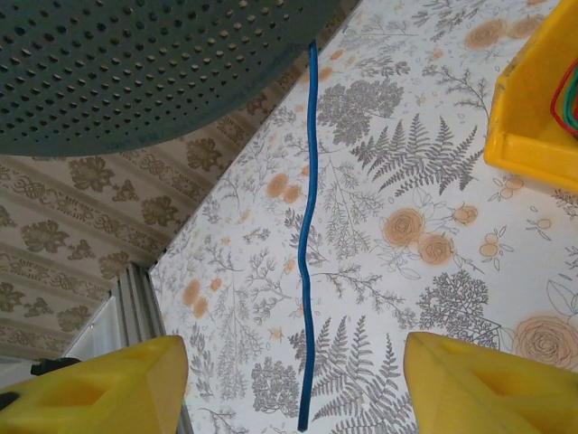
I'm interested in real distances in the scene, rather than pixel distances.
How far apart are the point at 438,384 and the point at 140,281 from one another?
685 millimetres

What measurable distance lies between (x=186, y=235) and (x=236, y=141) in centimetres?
21.4

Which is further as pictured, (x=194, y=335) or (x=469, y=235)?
(x=194, y=335)

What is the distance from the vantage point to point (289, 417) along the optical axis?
1.068 feet

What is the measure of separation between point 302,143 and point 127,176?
13.21 inches

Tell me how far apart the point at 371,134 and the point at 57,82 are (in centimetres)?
37.1

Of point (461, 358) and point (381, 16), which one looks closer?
point (461, 358)

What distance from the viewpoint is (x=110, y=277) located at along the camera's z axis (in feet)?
2.32

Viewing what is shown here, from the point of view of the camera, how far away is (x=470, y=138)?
0.34 m

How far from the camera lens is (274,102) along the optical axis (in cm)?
69.9

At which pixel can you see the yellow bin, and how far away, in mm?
(528, 117), 272 mm

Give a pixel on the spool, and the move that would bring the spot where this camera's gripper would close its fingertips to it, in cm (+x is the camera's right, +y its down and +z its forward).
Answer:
[153, 63], offset (-4.2, -8.1, 1.0)

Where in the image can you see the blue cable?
(306, 224)

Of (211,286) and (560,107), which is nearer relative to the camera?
(560,107)

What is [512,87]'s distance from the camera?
250 mm

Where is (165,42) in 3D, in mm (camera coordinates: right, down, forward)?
(-36, -49, 99)

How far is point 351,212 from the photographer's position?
391 millimetres

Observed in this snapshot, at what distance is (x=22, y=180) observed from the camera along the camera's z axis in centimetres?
56.1

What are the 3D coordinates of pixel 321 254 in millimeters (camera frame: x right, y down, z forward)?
(34, 42, 392)

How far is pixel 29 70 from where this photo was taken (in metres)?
0.10
